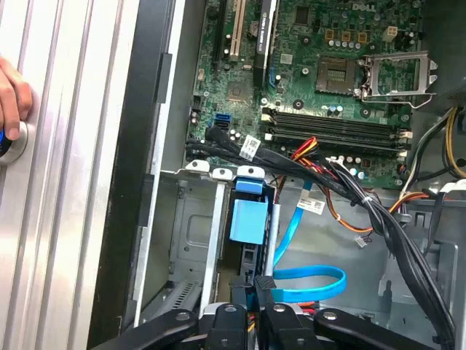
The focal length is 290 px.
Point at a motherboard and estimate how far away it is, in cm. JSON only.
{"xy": [328, 81], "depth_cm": 32.4}
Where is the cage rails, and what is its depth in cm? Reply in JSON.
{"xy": [213, 244], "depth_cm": 18.6}
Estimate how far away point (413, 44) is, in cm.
31.5
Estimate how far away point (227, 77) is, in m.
0.332
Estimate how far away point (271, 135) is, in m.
0.301
